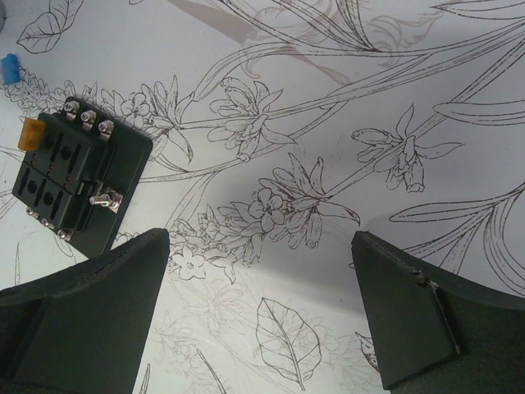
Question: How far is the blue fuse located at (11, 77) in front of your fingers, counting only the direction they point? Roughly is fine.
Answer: Approx. 13cm

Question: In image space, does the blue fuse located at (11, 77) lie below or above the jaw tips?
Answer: Above

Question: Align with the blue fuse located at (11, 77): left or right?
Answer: Left

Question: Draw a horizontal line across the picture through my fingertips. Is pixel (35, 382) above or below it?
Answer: Below

